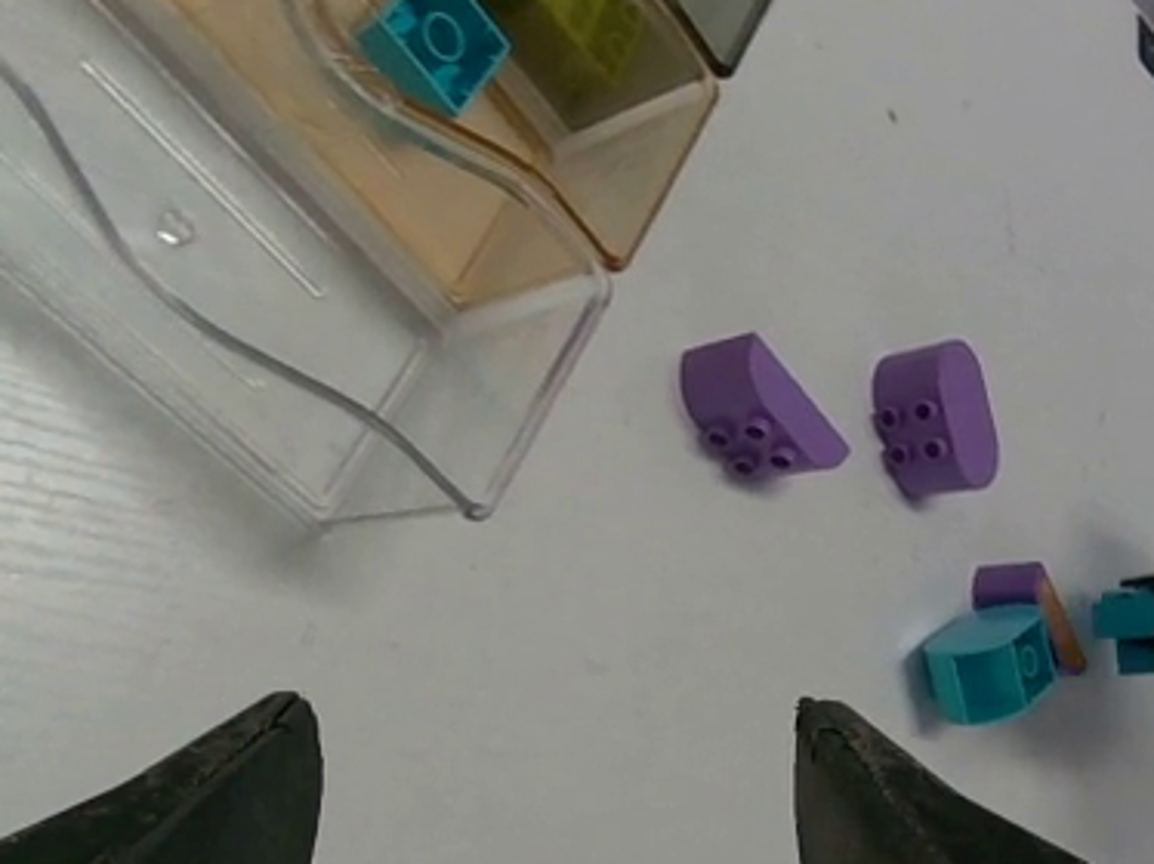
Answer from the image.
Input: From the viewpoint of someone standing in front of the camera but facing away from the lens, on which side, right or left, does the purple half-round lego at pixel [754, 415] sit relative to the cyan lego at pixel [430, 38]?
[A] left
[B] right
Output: [B]
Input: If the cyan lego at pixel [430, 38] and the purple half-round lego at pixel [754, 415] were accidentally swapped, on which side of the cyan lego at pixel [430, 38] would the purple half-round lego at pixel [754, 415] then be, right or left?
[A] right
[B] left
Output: [B]
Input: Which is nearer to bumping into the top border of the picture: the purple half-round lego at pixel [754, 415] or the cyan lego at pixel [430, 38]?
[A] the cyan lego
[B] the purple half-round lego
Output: [A]
